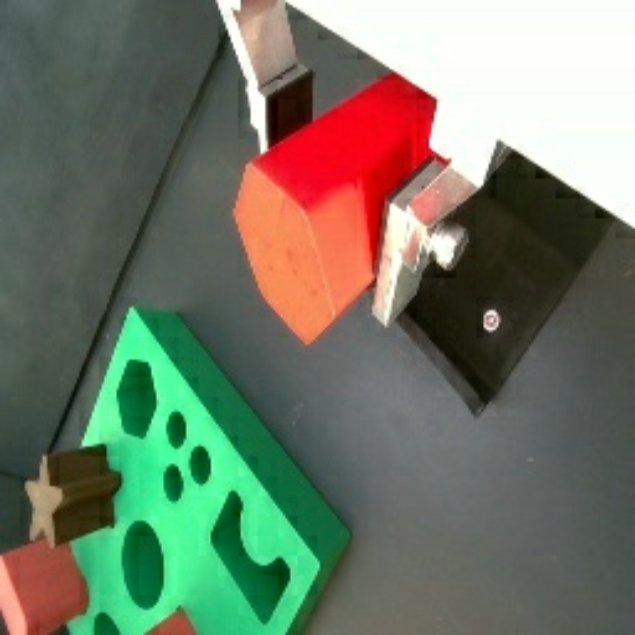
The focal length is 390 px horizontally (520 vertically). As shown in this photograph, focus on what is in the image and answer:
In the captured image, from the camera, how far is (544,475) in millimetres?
227

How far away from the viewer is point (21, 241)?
0.387 m

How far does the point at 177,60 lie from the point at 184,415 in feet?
0.808

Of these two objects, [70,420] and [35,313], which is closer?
[35,313]

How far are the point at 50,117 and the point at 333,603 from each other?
402 mm

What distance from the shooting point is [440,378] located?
0.849 ft

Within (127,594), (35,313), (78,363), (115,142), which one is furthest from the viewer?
(78,363)

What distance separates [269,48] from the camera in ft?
0.428

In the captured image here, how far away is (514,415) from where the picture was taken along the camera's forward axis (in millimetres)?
236

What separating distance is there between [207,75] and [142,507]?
300 mm

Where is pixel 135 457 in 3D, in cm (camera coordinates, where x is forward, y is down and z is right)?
(32.8, 8.8, -14.8)

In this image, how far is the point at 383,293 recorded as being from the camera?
0.408 feet

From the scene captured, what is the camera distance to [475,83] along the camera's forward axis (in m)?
0.072

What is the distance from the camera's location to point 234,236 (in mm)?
351

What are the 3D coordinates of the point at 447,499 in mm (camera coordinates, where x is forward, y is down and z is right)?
(252, 88, 90)

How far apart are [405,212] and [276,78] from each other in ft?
0.211

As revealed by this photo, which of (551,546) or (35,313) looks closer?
(551,546)

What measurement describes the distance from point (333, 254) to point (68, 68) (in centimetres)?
35.9

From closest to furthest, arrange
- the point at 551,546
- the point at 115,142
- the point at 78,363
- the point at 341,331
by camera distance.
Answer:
the point at 551,546 → the point at 341,331 → the point at 115,142 → the point at 78,363

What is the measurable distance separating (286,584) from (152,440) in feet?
0.451

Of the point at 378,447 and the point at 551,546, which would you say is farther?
the point at 378,447

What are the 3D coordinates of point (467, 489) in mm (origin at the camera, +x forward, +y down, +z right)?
(247, 81, 101)

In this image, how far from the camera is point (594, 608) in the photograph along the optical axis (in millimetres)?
212
